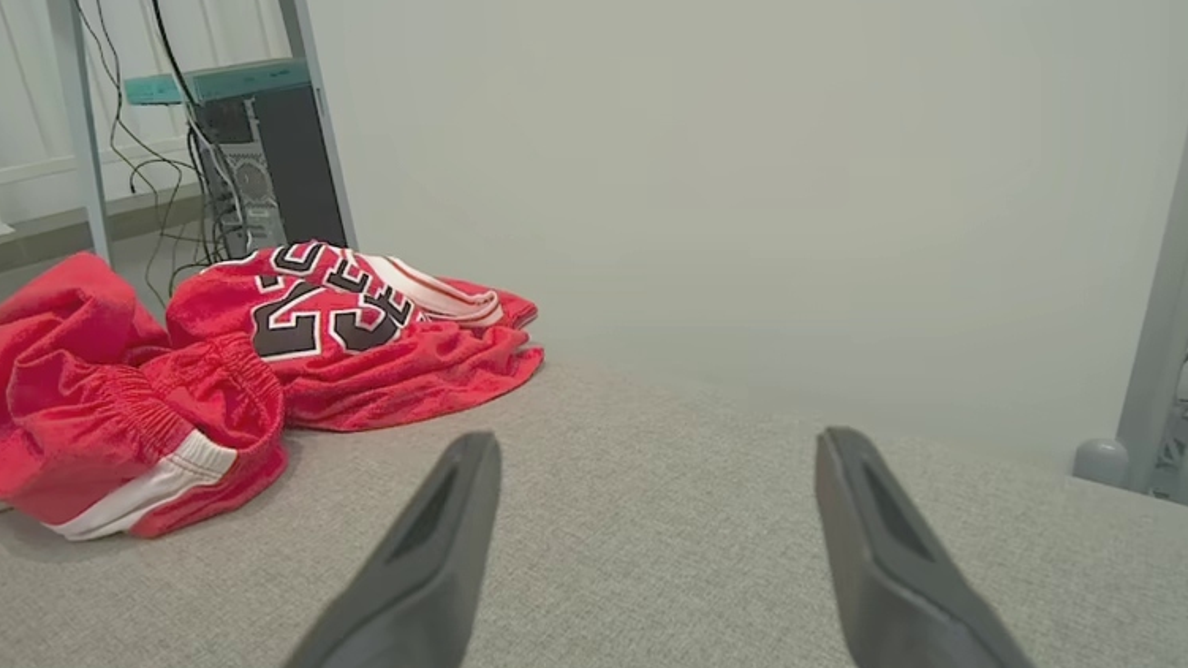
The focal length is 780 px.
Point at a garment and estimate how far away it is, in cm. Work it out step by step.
Pixel: (389, 344)
Edges: (170, 303), (523, 383)
Size in the image = √((523 − 170)² + (383 − 303)²) = 362 px
Physical size ≈ 20.9 cm
Depth = focal length × physical size / size in the image = 780 × 20.9 / 362 = 45.0 cm
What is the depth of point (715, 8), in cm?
67.5
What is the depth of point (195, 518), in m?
0.352
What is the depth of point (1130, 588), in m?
0.297
